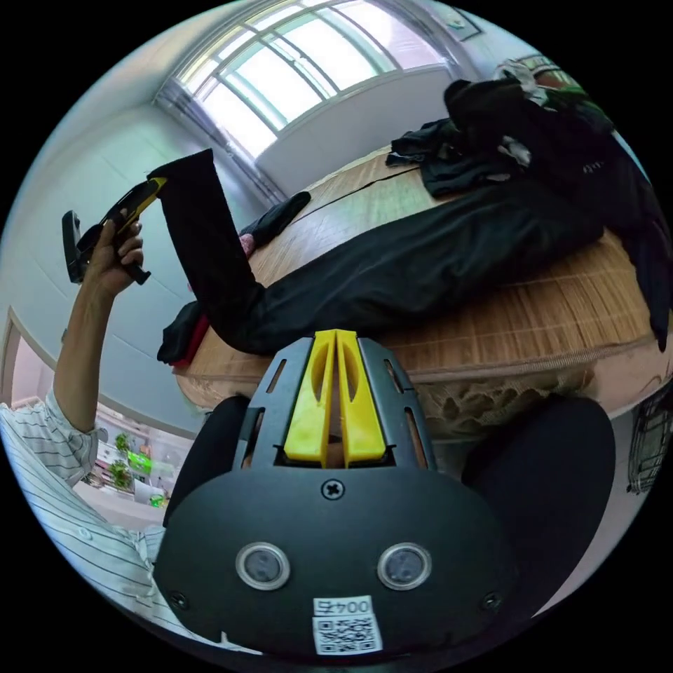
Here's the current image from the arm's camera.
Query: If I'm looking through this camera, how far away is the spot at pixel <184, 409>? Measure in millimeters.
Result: 1522 mm
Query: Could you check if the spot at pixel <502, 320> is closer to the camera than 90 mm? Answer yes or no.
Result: no
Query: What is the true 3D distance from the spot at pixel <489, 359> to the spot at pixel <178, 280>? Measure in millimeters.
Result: 2448 mm
